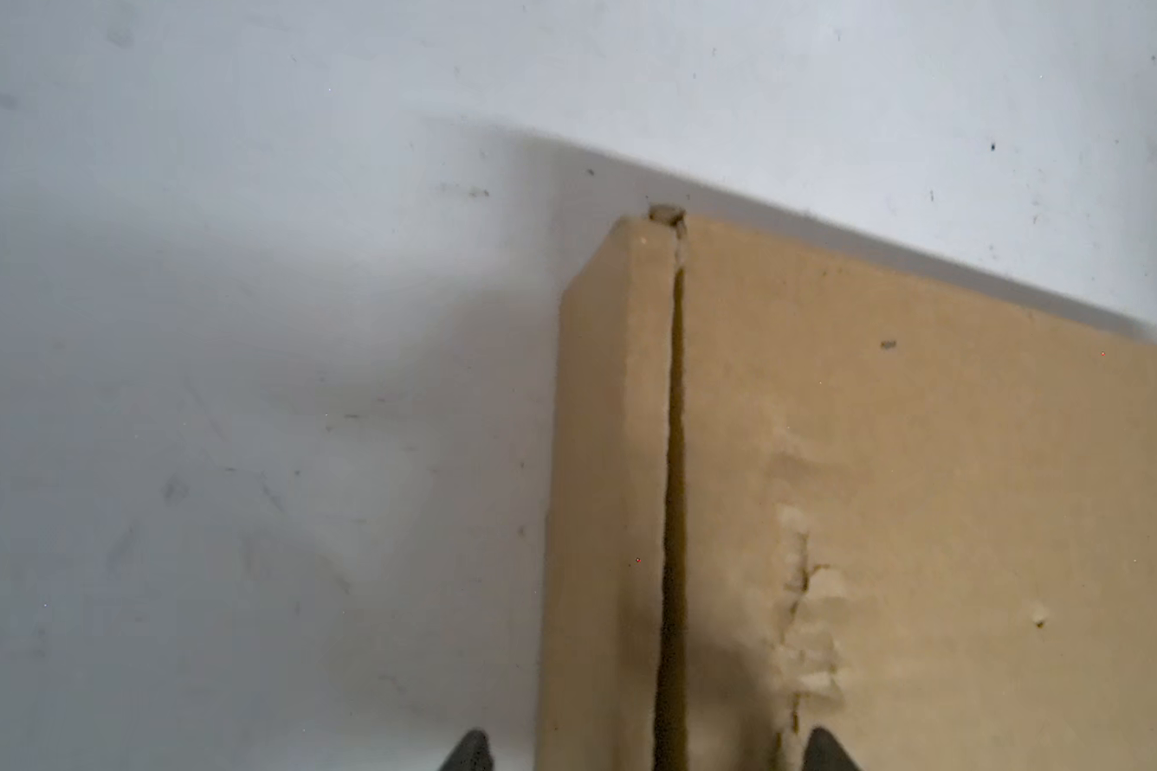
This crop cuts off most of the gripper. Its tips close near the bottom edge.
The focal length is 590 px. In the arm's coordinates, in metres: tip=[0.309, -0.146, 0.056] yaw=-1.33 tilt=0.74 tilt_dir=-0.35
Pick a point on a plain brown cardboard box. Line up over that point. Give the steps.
Plain brown cardboard box: pixel (973, 512)
Going straight down, the gripper lands at: (639, 760)
Offset right in the picture ≈ 0.081 m
Offset up in the picture ≈ 0.036 m
Picture right, in the arm's axes = (cos(yaw), sin(yaw)) = (cos(-1.33), sin(-1.33)) = (0.238, -0.971)
Picture up, in the arm's axes = (-sin(yaw), cos(yaw)) = (0.971, 0.238)
Move = offset right × picture right + offset up × picture up = 0.081 × (0.238, -0.971) + 0.036 × (0.971, 0.238) = (0.054, -0.070) m
Target = tip + move = (0.309, -0.146) + (0.054, -0.070) = (0.363, -0.216) m
Distance to move = √(0.054² + (-0.070)²) = 0.088 m
Lined up to begin with (within 0.02 m)? 0.088 ≥ 0.02, so no
